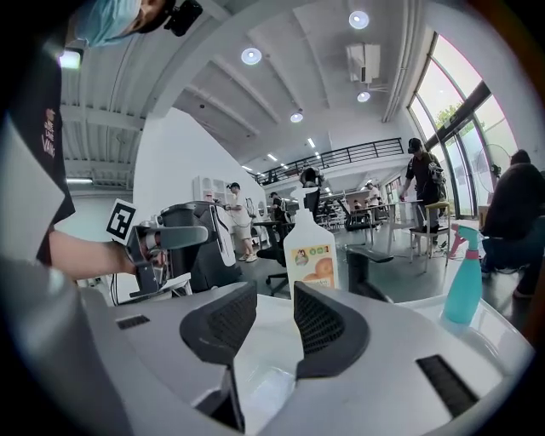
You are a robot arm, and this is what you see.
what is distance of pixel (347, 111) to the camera Approximately 461.4 cm
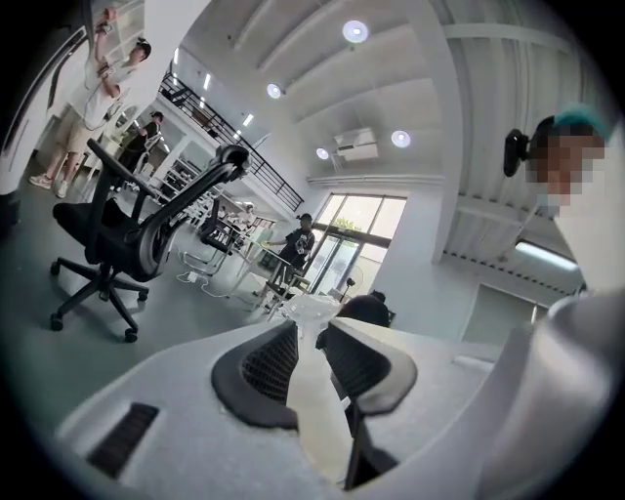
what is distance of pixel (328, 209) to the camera Approximately 624.1 cm
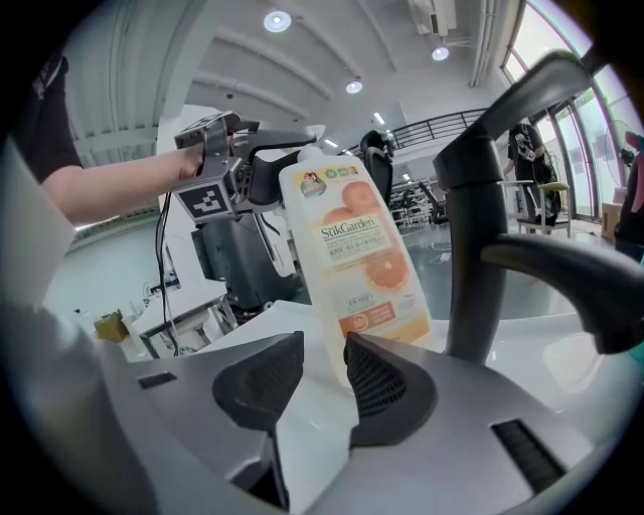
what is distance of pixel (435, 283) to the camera Approximately 113.0 cm
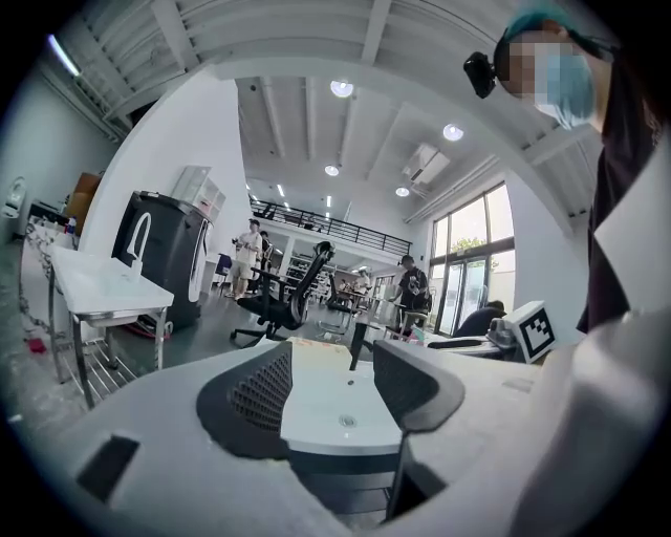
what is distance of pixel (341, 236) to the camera Approximately 677.1 cm
